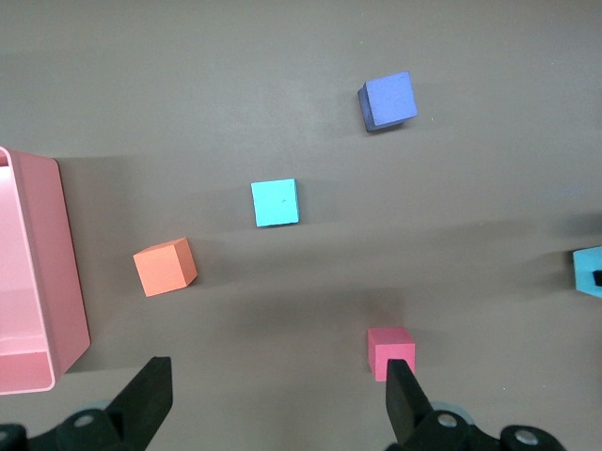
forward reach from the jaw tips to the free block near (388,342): 36.4 centimeters
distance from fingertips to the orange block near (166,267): 38.4 centimeters
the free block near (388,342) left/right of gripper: right
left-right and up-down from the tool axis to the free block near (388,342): 13.4 centimeters to the right, then 13.7 centimeters down
